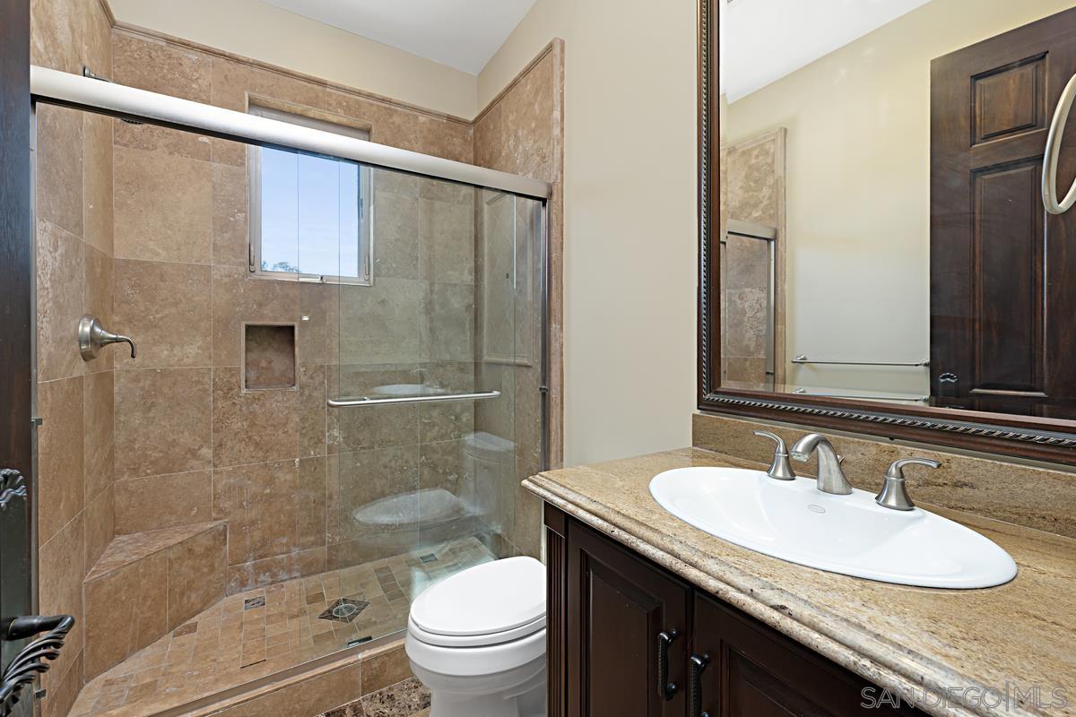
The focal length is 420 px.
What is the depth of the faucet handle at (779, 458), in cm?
93.3
